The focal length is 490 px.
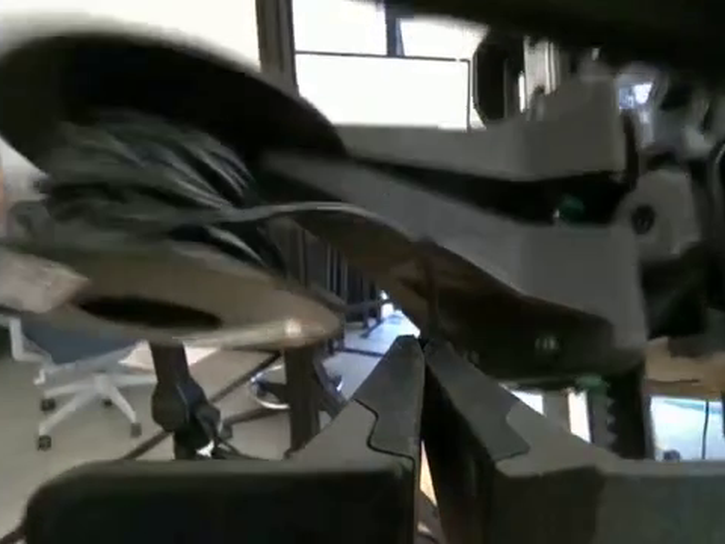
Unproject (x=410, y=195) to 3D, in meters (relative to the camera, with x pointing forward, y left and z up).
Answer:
(0.097, -0.010, 0.015)

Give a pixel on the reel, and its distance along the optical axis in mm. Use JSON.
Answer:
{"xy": [141, 198], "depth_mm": 83}

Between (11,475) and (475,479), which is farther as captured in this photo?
(11,475)

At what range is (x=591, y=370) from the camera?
104 mm

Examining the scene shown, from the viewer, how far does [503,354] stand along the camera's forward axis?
112mm

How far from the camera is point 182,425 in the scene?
79.9 cm

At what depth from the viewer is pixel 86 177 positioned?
8.3 centimetres

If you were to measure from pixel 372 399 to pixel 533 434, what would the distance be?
2.4 centimetres

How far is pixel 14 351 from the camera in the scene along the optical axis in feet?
7.282

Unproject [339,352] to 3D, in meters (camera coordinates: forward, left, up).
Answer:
(3.036, 0.141, -0.501)

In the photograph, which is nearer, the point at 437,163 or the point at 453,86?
the point at 437,163

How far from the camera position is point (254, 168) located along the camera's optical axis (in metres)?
0.092

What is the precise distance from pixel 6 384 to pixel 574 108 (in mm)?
3493

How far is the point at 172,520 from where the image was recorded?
0.036m

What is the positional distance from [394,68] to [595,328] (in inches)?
112.10

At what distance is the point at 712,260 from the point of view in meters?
0.111

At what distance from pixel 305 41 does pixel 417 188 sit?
10.091 feet

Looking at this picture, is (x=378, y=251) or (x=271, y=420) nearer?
(x=378, y=251)
